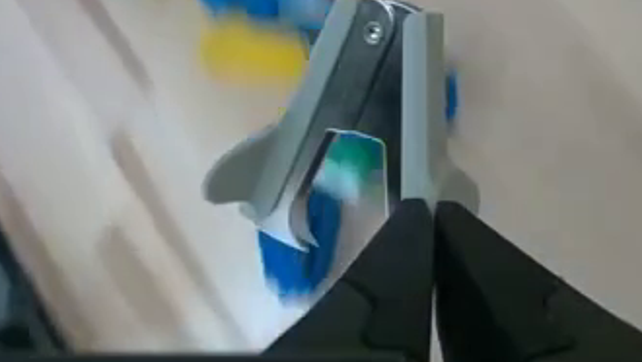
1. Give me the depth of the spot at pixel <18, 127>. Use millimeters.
316
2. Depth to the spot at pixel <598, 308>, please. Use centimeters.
6.8
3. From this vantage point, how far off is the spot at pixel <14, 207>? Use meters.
0.332
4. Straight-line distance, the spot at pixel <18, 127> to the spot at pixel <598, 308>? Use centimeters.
30.7
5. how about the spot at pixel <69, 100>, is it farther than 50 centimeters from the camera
No
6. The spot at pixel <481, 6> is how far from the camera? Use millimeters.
175
